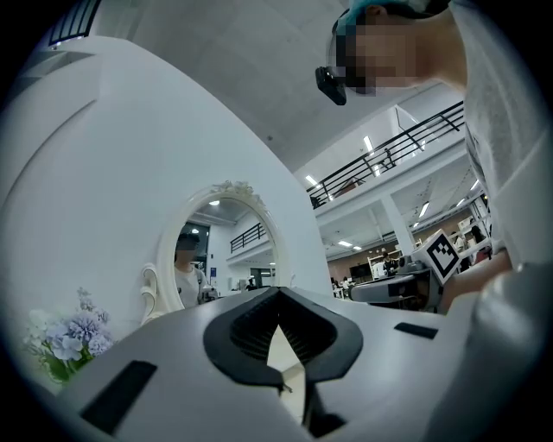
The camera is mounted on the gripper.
From the camera, how far is point (384, 184)?

Looks like 2.336 m.

From the camera, how far is point (340, 143)?

Looks like 3.687 m.

From the camera, how far is point (210, 130)?

Looks like 0.649 m.

From the camera, how far is point (219, 182)?

Looks like 0.549 m.

From the camera, how far is point (206, 126)?

Looks like 0.638 m.

From the camera, how far is point (240, 192)?

Looks like 0.595 m.

